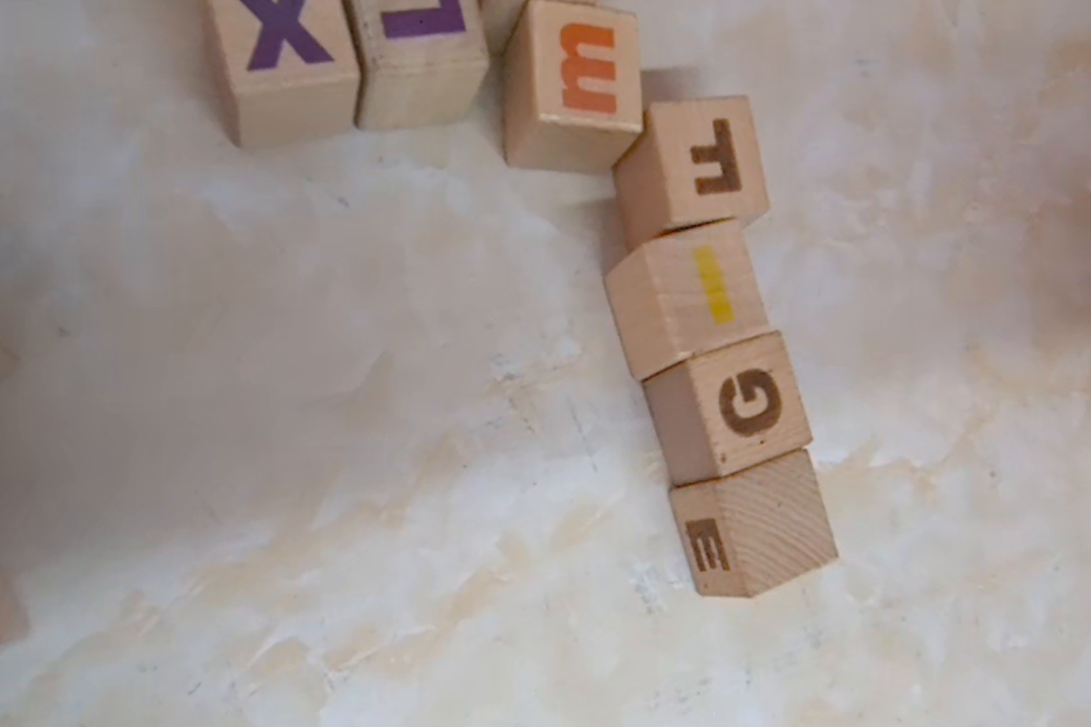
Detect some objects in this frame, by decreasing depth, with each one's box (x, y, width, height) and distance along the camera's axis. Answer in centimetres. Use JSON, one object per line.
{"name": "wooden letter block", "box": [615, 96, 154, 148], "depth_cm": 23.8}
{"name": "wooden letter block", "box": [644, 333, 167, 153], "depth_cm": 23.7}
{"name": "wooden letter block", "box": [671, 450, 167, 148], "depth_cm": 23.6}

